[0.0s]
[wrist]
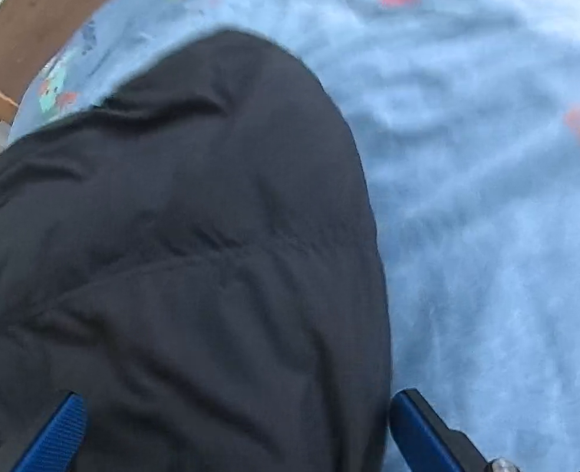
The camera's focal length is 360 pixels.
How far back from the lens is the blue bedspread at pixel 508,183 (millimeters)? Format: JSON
{"result_mm": 157}
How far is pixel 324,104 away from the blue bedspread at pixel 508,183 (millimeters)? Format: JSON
{"result_mm": 102}
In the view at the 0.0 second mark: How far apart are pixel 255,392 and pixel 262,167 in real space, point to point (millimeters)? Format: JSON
{"result_mm": 93}
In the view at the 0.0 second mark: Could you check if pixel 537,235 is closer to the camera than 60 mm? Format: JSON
{"result": false}
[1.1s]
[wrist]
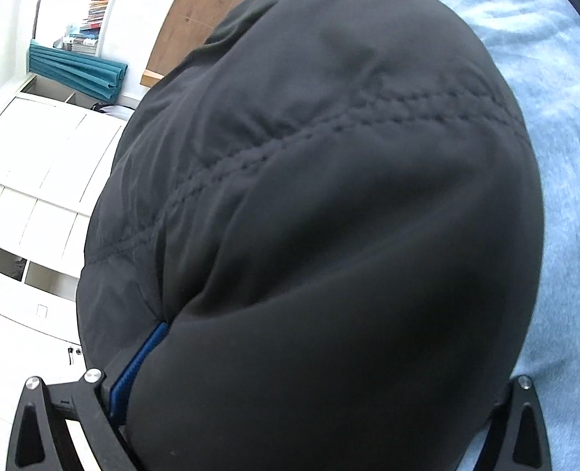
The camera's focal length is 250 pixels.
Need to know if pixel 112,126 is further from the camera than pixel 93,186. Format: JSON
{"result": true}
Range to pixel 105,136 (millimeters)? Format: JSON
{"result_mm": 1227}
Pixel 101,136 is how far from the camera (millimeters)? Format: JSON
{"result_mm": 1202}
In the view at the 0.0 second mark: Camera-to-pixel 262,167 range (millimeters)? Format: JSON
{"result_mm": 155}
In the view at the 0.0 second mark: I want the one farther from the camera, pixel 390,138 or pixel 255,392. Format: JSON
{"result": "pixel 390,138"}
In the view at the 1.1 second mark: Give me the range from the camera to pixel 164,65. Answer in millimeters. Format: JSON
{"result_mm": 1182}
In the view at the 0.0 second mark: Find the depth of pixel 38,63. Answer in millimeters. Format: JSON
{"result_mm": 1140}
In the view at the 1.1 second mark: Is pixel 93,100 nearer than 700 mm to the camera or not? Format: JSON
{"result": false}
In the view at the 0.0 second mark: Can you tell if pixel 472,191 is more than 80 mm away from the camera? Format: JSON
{"result": true}
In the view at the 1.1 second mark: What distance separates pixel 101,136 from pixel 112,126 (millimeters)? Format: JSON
{"result_mm": 121}
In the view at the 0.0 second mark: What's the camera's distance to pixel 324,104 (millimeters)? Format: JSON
{"result_mm": 184}
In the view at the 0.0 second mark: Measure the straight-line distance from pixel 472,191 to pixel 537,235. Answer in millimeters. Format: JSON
{"result_mm": 42}
